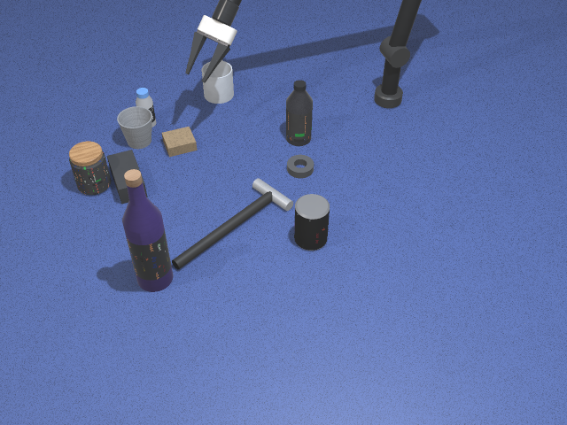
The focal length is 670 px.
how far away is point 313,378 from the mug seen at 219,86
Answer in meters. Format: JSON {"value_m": 0.88}
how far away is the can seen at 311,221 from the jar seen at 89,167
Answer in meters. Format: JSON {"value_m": 0.53}
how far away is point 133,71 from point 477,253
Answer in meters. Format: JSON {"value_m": 1.10}
